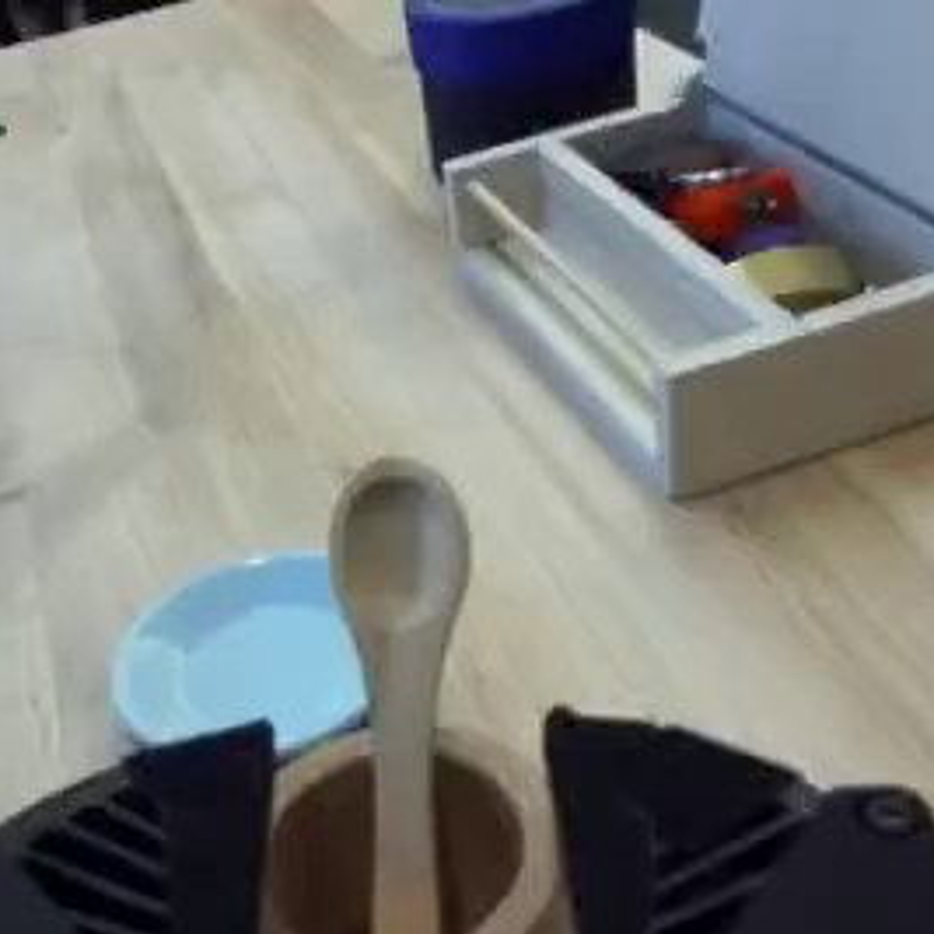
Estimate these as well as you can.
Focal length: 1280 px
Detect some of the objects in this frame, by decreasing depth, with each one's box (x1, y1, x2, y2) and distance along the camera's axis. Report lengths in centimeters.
- dark blue container: [406, 0, 637, 171], 51.4 cm
- yellow tape roll: [731, 245, 861, 315], 39.5 cm
- blue plate: [112, 553, 364, 756], 34.3 cm

